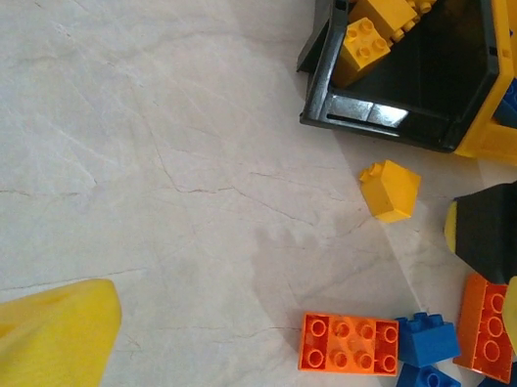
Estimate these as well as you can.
If the orange brick at (338, 343) got shoved away from the blue brick at (427, 338), would it move to the right from the camera's view? -> No
In the camera image, which one lacks the other on its left side: the blue brick at (427, 338) or the orange brick at (338, 343)? -> The orange brick
